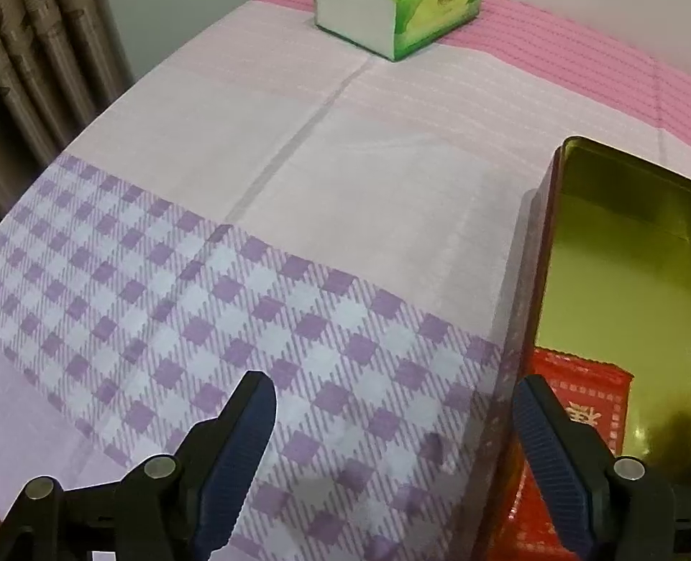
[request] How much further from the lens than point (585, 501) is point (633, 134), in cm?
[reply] 22.4 centimeters
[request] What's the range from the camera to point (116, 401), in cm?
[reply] 19.5 centimeters
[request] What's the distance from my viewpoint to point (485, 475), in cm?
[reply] 17.6 centimeters
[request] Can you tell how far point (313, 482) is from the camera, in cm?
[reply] 17.5 centimeters
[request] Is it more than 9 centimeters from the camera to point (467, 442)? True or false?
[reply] true
